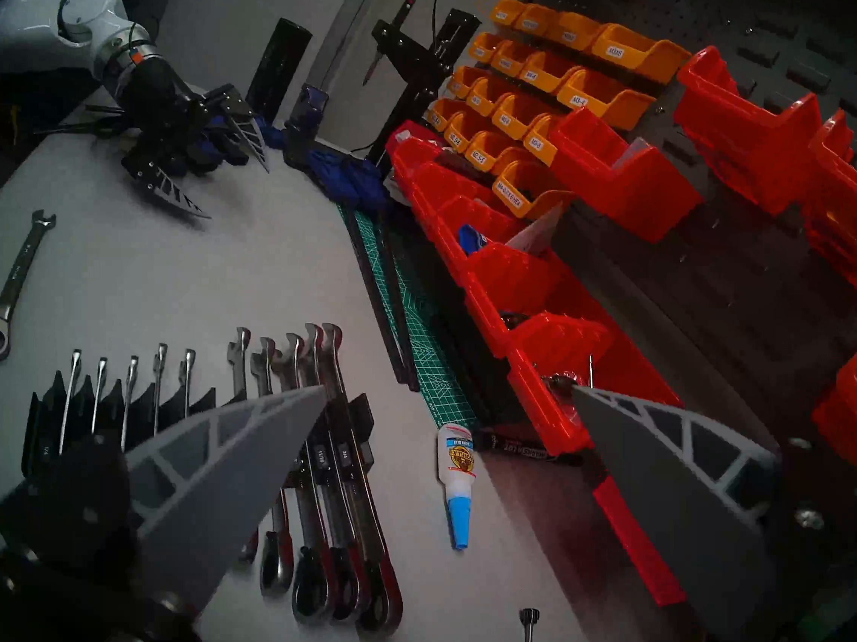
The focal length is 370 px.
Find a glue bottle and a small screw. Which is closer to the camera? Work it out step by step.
Glue bottle: pixel (456, 475), depth ~ 30.3 cm
Small screw: pixel (527, 625), depth ~ 24.2 cm
Compare the depths: 24.2 < 30.3
Closer: small screw
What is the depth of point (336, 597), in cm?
17.7
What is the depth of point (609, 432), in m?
0.089
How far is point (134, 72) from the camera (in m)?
0.290
